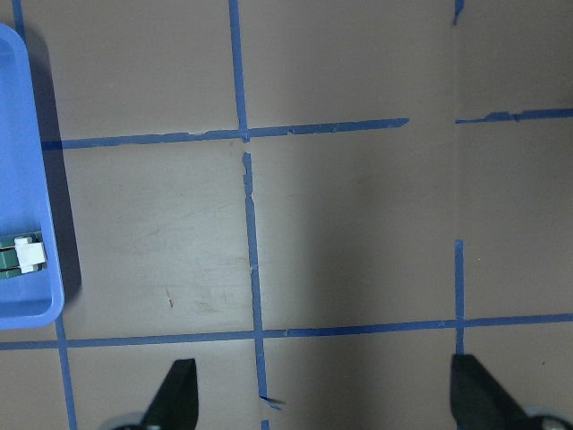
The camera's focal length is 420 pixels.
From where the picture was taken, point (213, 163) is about 18.7 in away.
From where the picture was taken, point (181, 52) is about 18.1 in away.
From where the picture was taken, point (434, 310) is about 19.5 in away.
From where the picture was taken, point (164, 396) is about 4.7 in away.
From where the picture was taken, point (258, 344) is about 19.8 in away.
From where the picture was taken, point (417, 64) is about 18.0 in away.
